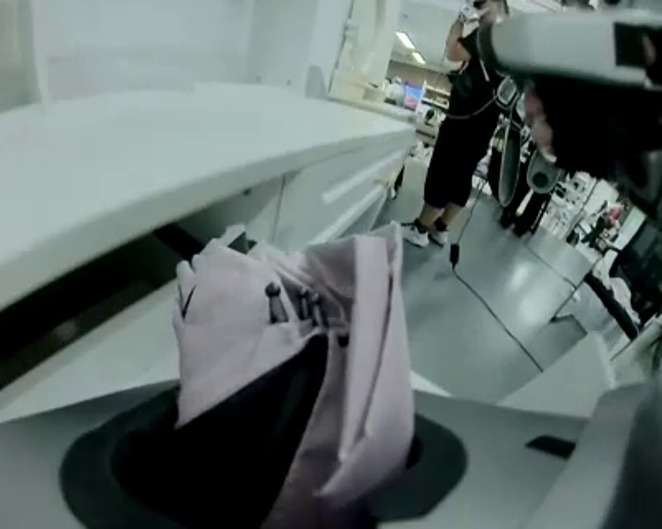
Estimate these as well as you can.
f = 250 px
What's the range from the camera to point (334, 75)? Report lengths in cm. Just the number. 119.7
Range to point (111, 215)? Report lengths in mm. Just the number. 71
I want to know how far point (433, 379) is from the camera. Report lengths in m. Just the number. 0.960
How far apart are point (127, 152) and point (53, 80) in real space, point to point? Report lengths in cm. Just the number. 52.6
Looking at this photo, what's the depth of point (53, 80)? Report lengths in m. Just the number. 0.226
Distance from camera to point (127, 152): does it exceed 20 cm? No
